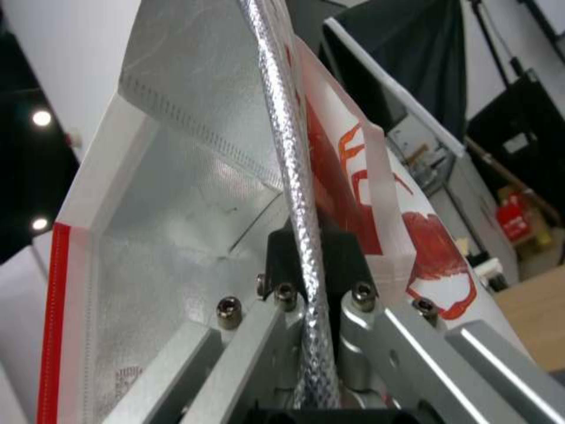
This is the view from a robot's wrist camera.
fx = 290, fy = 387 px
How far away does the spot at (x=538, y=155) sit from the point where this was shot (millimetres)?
2022 mm from the camera.

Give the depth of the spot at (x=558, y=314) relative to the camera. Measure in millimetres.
486 mm.

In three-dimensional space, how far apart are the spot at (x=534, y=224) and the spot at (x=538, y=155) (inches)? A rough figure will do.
Somewhere around 15 in.

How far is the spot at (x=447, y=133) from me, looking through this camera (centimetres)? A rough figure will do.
Somewhere near 104 cm.

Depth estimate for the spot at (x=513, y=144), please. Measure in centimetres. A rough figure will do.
209 cm from the camera.

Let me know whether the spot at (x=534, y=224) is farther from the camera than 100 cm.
Yes

